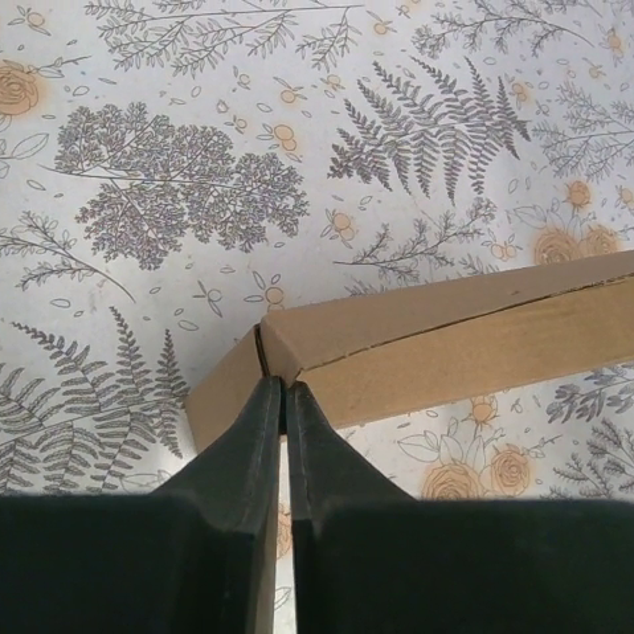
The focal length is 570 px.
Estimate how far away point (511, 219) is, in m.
0.363
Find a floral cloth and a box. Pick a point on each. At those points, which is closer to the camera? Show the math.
Floral cloth: at (48, 185), depth ~ 27.3 cm
Box: at (407, 350), depth ~ 16.3 cm
Depths: 16.3 < 27.3
Answer: box
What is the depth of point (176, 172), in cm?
29.6
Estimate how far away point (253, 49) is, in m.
0.328
